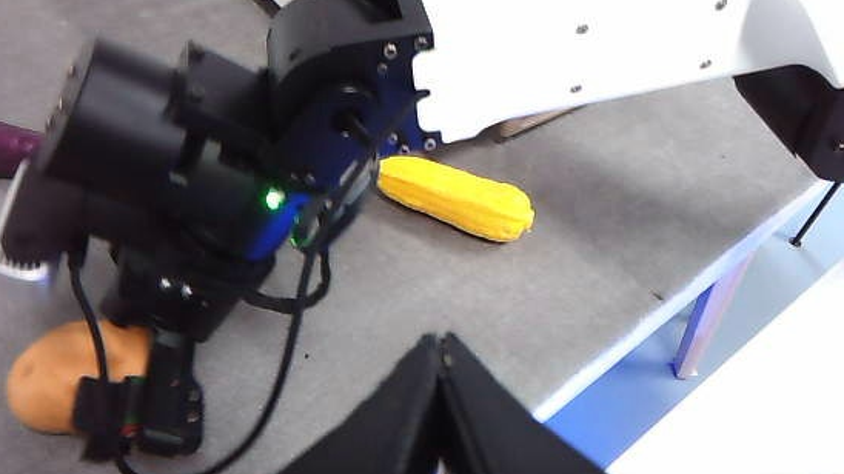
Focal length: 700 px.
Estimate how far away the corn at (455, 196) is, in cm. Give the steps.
Actual size ≈ 4.2 cm
Edge pixels: (448, 222), (463, 171)
Size in the image = √((463 - 448)² + (222 - 171)²) = 53 px
Depth = focal length × actual size / size in the image = 700 × 4.2 / 53 = 55.5 cm
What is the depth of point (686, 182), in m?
0.63
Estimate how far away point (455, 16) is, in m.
0.29
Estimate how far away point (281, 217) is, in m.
0.34
